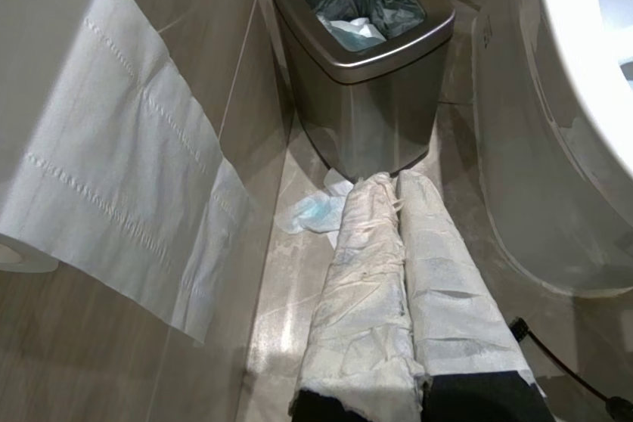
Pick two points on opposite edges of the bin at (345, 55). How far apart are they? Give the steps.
Real span ≈ 22.3 cm
Endpoints: (288, 68), (451, 32)
Span in pixels = √((451 − 288)² + (68 − 32)²) = 167 px
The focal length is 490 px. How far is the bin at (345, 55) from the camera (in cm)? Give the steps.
Depth = focal length × real span ÷ span in pixels = 490 × 22.3 ÷ 167 = 65.4 cm
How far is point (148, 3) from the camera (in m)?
0.370
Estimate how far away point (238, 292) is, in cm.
65.4
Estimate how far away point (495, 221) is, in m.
0.783
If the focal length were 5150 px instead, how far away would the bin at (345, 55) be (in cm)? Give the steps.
Depth = focal length × real span ÷ span in pixels = 5150 × 22.3 ÷ 167 = 687.7 cm
